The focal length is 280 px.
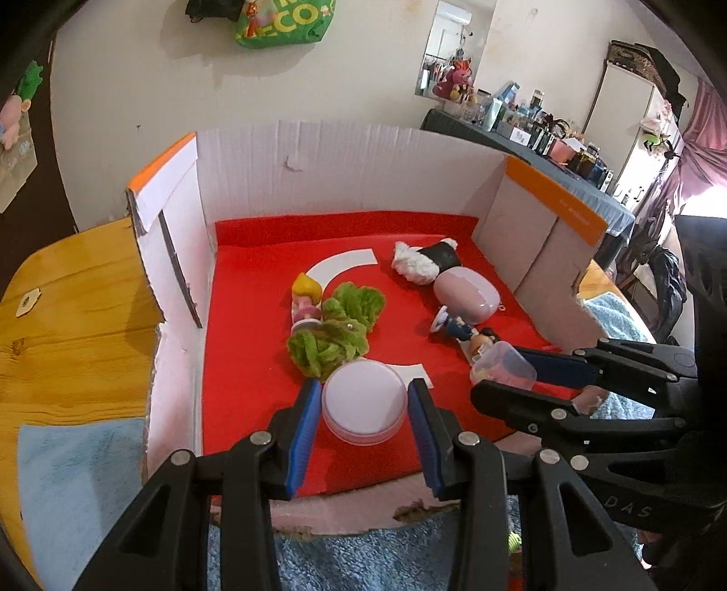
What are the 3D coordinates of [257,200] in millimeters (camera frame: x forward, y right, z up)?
(196, -85, 92)

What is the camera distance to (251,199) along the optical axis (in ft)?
0.64

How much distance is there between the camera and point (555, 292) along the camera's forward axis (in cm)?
19.6

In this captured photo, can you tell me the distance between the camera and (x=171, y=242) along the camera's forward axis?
0.12 meters

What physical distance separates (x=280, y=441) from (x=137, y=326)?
0.17m

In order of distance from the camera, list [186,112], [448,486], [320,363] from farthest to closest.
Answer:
[186,112] → [320,363] → [448,486]

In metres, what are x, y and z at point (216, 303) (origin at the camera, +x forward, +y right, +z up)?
(0.179, -0.105, 0.009)

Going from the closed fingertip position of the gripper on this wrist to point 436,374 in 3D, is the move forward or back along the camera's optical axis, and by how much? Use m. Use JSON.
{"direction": "forward", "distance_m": 0.038}

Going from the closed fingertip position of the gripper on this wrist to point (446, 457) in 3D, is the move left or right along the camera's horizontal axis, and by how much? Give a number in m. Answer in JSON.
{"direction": "right", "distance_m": 0.024}

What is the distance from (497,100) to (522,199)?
1.03 meters

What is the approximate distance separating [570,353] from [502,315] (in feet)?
0.22

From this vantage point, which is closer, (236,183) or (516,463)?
(516,463)

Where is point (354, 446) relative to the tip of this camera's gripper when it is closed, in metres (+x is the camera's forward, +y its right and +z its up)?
(0.000, -0.005, -0.031)

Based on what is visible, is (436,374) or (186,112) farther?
(186,112)

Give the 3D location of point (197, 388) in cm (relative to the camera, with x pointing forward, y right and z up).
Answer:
(13.6, -9.6, -4.1)

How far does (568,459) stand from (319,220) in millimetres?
231

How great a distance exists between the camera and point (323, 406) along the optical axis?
11.4 centimetres

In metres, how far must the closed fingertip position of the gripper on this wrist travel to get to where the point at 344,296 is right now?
0.06

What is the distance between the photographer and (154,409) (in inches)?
3.35

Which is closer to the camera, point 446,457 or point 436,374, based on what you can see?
point 446,457

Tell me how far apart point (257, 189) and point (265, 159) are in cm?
2.6

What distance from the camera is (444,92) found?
3.078 feet

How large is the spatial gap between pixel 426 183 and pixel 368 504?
24.2cm

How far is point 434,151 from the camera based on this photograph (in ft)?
0.67

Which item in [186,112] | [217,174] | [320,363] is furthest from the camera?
[186,112]

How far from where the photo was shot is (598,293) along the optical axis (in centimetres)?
29.6

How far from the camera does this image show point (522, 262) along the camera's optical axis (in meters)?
0.23
